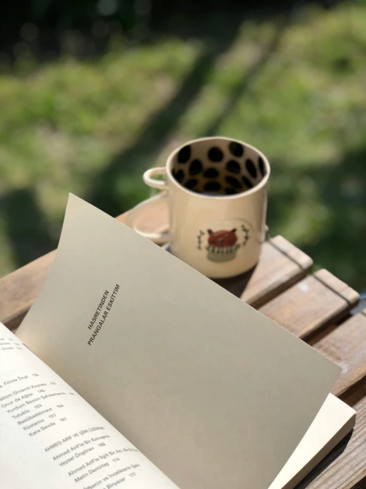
How wide is the mug handle, for grasping purposes? Use cm.
Answer: about 3.1 cm
How big is the mug rim along its longest side? Use cm.
Answer: about 8.2 cm
The mug handle — real length? Use cm.
Answer: about 6.0 cm
Range to the mug handle? Use cm.
Answer: about 72.6 cm
How far from the ceramic mug at (211, 204) is the mug rim at (218, 196)? Use cm.
Answer: about 1.2 cm
